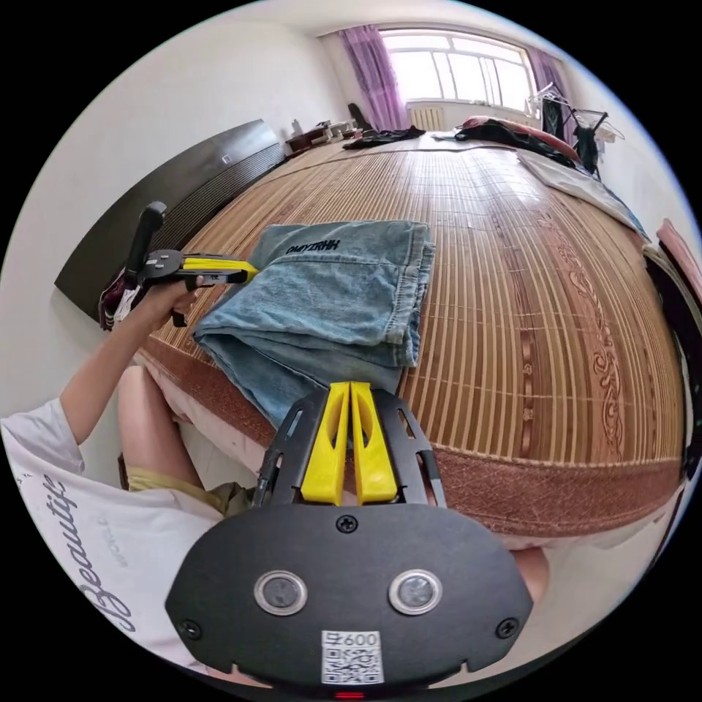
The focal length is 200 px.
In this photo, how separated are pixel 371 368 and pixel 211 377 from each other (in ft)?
1.461

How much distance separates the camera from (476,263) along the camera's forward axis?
1.288 ft

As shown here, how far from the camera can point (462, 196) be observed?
21.15 inches

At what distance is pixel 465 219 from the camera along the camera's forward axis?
473mm

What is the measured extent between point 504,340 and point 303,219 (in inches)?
32.93

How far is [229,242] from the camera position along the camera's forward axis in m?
0.908

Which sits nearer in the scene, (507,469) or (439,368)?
(507,469)

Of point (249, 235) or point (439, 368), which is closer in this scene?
point (439, 368)

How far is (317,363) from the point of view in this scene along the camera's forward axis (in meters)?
0.346

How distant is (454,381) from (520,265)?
33.0cm

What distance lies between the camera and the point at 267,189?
1.303 m

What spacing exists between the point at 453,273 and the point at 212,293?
827mm

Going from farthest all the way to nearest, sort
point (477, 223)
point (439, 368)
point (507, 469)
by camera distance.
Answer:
point (477, 223), point (439, 368), point (507, 469)

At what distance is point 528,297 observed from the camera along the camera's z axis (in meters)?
0.307

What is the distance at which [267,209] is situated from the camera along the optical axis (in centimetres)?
97.4

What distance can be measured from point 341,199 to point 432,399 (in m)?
0.878

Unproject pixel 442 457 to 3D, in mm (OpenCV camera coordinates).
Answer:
(131, 137, 261)

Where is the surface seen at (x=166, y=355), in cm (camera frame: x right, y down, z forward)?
(-72.7, -2.3, 61.6)

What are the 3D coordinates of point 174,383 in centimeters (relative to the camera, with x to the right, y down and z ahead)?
(-59.6, 7.4, 54.0)

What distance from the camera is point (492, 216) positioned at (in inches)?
17.64

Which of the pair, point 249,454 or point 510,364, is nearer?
point 510,364

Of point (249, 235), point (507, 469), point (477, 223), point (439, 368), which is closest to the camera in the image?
point (507, 469)

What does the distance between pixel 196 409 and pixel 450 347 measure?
0.662 metres
